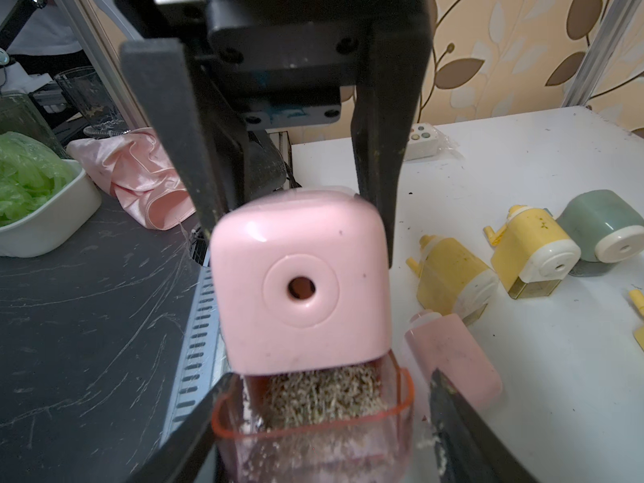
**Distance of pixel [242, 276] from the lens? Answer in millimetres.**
Pixel [242, 276] sits about 75 mm away.

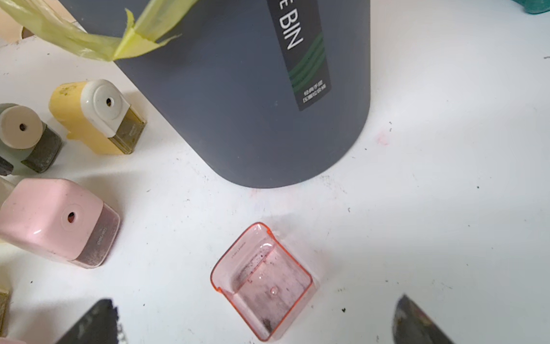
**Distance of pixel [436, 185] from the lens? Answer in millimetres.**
Pixel [436, 185] sits about 264 mm away.

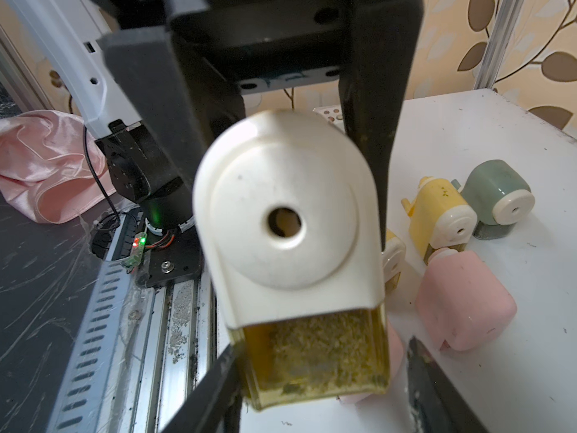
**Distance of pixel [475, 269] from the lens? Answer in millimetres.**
Pixel [475, 269] sits about 232 mm away.

